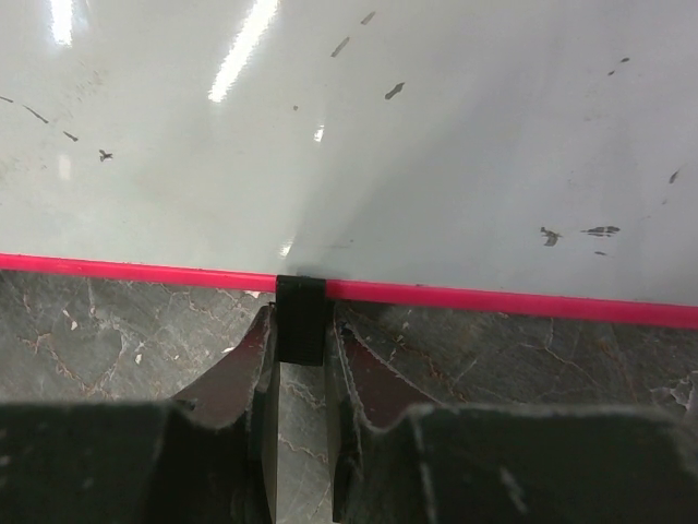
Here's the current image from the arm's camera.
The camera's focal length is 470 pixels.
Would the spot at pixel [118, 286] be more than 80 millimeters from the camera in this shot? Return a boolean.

True

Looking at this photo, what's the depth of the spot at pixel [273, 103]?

~107 millimeters.

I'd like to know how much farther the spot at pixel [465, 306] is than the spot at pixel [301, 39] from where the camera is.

~24 millimeters.

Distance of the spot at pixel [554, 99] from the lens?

~102 millimeters.

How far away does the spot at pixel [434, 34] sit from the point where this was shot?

~99 millimeters.

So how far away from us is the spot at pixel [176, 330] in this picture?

~164 millimeters.

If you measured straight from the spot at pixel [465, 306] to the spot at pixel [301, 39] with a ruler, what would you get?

~76 millimeters.

